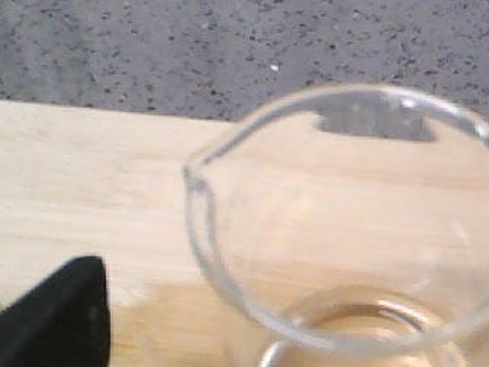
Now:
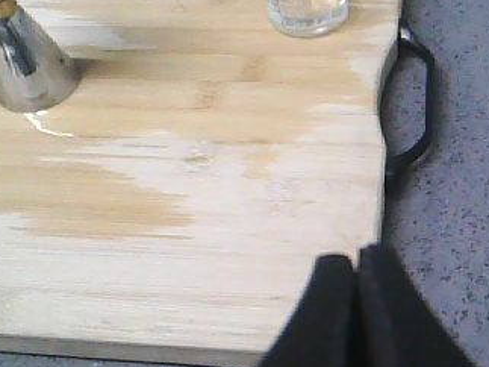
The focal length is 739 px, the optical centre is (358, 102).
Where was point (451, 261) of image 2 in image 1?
out of view
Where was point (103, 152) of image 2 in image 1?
out of view
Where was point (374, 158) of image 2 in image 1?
out of view
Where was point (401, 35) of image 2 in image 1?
out of view
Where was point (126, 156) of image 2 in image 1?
out of view
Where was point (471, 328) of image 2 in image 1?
out of view
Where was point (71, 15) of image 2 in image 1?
out of view
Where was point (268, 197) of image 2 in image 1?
out of view
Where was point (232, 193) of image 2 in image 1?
out of view
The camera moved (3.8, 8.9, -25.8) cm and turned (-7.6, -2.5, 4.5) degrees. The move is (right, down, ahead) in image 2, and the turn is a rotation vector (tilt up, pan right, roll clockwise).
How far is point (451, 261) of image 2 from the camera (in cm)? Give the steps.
Same point in image 1: out of view, so can't triangulate
Depth by eye ≈ 31.0 cm
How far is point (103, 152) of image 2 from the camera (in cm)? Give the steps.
Same point in image 1: out of view, so can't triangulate
Depth by eye ≈ 34.3 cm
